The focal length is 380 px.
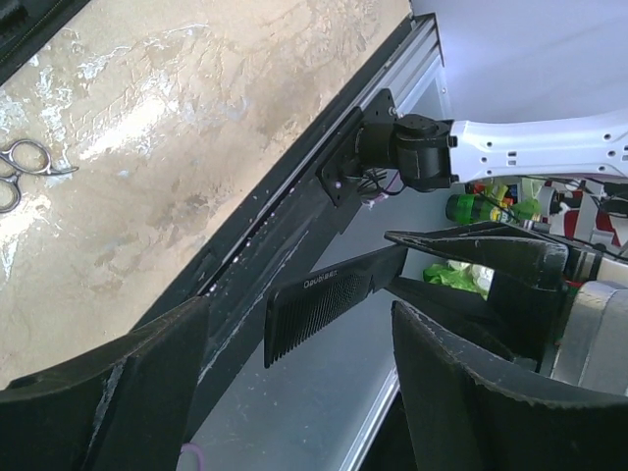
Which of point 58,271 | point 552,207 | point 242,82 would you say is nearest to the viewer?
point 58,271

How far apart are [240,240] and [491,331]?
0.300 m

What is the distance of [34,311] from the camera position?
11.48 inches

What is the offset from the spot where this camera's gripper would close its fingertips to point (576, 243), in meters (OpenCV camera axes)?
(0.140, -0.022, 0.047)

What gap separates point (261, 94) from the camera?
16.42 inches

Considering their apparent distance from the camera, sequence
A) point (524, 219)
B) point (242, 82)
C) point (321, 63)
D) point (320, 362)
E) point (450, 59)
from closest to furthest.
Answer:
point (242, 82)
point (321, 63)
point (320, 362)
point (450, 59)
point (524, 219)

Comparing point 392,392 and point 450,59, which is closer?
point 450,59

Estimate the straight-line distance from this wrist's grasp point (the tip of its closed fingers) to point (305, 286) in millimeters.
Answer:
36

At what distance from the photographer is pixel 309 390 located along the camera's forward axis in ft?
1.917

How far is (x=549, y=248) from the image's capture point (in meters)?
0.169

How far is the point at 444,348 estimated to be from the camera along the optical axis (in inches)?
3.60

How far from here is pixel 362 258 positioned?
220 mm

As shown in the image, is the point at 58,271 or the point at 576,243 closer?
the point at 576,243

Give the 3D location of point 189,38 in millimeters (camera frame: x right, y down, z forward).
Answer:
(-118, -181, 343)

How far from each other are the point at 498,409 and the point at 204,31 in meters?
0.389

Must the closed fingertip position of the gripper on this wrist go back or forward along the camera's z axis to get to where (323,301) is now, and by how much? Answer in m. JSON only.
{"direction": "forward", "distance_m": 0.048}

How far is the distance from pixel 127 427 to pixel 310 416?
1.874 feet

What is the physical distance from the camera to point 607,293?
0.400ft

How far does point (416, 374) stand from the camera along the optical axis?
109 mm

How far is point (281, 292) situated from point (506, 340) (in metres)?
0.118

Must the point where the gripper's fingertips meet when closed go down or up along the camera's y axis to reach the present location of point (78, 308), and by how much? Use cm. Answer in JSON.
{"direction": "down", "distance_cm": 3.4}

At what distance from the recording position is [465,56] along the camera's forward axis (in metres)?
0.683

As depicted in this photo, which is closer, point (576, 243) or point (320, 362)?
point (576, 243)

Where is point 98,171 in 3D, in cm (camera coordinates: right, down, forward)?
(-17.9, -5.5, 30.7)

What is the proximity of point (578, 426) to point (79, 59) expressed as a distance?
0.352m

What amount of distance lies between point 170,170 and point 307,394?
39.7 cm

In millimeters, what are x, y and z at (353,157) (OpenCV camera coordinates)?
(48, -116, 549)
